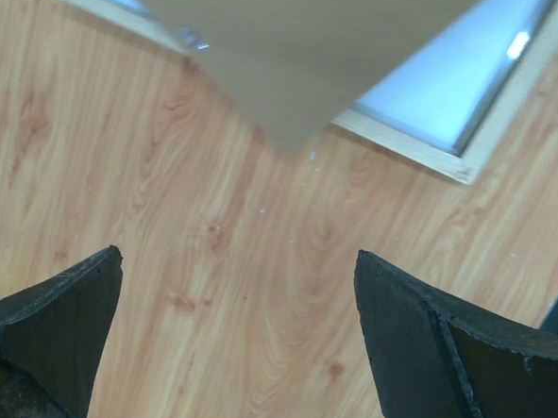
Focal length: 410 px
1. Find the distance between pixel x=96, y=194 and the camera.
approx. 45 cm
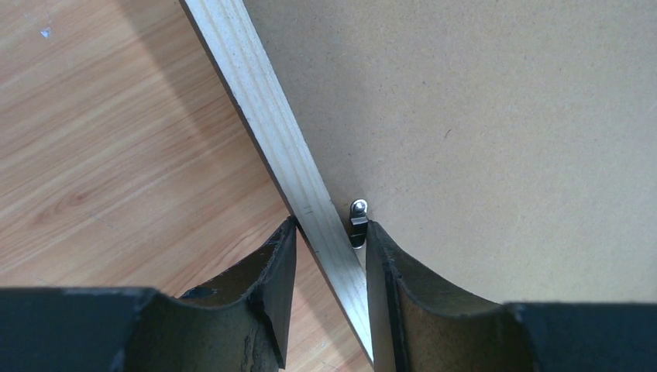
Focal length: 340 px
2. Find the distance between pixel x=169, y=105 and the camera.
approx. 15 cm
